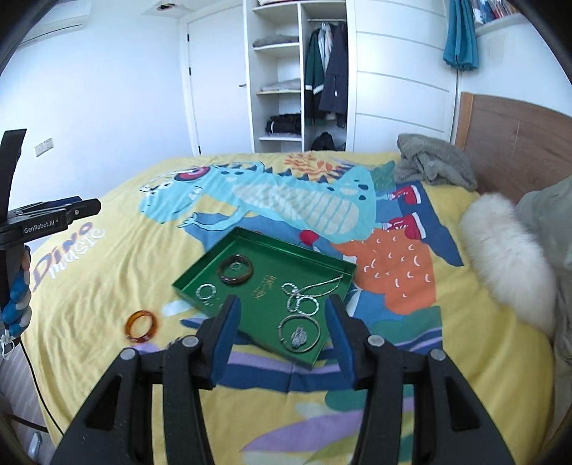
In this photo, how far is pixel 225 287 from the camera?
0.424 metres

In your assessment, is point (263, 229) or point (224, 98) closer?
point (263, 229)

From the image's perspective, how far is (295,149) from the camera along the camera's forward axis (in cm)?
169.9

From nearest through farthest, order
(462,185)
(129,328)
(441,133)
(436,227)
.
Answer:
(129,328), (436,227), (462,185), (441,133)

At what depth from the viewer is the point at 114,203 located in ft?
2.611

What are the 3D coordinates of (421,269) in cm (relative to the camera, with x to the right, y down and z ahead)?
(26.2, 5.4, 35.4)

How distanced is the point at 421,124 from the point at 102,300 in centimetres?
175.6

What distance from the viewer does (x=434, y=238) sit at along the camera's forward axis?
0.392m

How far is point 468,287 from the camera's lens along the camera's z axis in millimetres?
261

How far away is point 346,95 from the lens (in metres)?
1.167

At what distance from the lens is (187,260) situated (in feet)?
1.572

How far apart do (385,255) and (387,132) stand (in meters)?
1.162

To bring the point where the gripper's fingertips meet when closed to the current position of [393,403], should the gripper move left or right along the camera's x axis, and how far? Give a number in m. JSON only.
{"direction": "right", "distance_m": 0.031}

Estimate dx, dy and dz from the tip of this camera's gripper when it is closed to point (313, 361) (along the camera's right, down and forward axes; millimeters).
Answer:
(43, 137, 151)

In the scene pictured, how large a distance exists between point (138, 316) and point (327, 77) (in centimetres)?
157.8

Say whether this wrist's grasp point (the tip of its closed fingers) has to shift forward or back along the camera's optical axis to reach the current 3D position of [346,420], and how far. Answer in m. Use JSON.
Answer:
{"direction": "forward", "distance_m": 0.086}

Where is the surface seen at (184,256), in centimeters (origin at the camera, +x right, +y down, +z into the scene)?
(-23.7, 3.8, 49.1)

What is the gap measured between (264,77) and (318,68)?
49.1 centimetres

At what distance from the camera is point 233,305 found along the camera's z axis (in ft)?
0.346

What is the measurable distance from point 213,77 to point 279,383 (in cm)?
259.4

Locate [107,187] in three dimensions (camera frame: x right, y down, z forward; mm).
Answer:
(-1599, -487, 1477)

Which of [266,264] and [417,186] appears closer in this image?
[266,264]

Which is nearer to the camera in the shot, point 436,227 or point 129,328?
point 129,328

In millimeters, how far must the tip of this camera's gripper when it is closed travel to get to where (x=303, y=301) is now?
276

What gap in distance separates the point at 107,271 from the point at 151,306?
0.229 metres

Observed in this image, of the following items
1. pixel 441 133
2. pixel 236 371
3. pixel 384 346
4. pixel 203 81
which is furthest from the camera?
pixel 203 81

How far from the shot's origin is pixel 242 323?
1.180ft
